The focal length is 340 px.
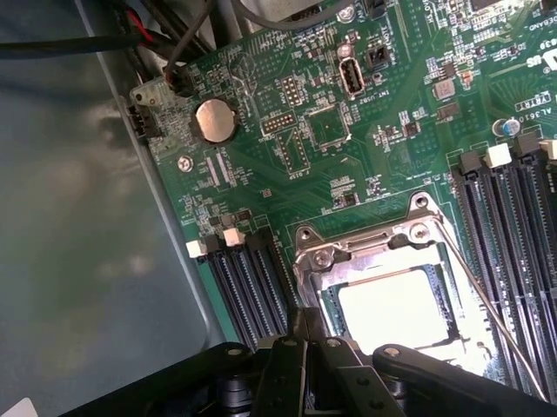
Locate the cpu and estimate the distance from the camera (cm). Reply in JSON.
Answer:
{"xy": [391, 310], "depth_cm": 16.4}

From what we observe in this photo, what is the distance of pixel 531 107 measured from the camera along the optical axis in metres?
0.140

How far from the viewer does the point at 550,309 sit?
15.4 cm

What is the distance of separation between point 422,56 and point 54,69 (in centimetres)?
15.2

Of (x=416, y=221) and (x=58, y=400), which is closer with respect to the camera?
(x=58, y=400)

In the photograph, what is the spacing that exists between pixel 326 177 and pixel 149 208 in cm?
8.8

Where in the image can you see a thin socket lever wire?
(487, 300)

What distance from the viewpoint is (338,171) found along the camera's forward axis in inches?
6.37

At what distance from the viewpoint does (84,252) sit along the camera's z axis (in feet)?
0.411

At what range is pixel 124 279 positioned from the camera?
140 mm

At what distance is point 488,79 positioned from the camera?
14.1cm

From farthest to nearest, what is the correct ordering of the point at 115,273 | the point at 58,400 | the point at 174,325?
the point at 174,325
the point at 115,273
the point at 58,400

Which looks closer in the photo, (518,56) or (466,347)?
(518,56)

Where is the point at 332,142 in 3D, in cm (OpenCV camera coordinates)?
(2.5, -3.2, 15.9)

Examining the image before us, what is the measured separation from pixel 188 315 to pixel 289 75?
0.419 feet

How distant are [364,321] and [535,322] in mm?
78

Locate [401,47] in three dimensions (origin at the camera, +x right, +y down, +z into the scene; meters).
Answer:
(0.053, -0.071, 0.145)

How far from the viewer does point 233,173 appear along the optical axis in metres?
0.173

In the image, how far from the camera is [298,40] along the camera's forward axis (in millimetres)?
152
